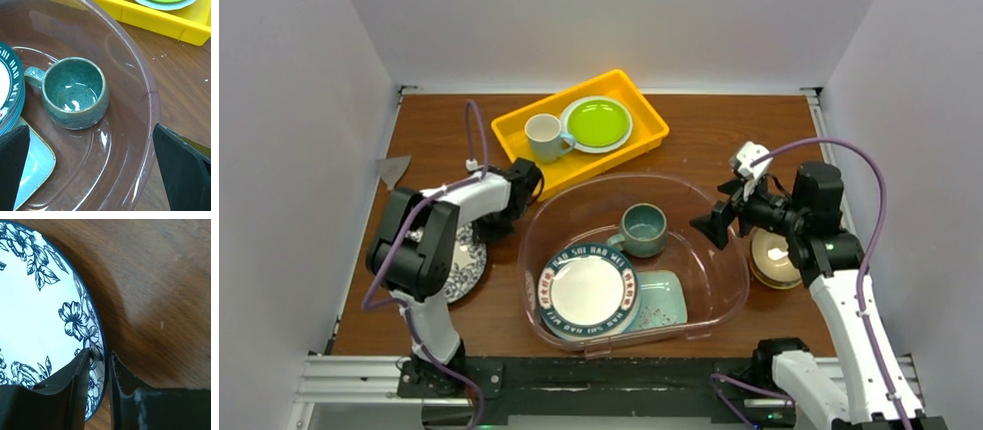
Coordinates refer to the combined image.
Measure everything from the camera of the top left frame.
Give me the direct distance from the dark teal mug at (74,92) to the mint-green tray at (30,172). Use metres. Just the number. 0.153
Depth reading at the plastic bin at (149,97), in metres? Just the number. 0.231
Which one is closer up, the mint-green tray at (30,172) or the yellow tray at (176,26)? mint-green tray
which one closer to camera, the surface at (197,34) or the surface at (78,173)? surface at (78,173)
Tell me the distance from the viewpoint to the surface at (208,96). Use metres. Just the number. 0.410
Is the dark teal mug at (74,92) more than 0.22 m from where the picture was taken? Yes.
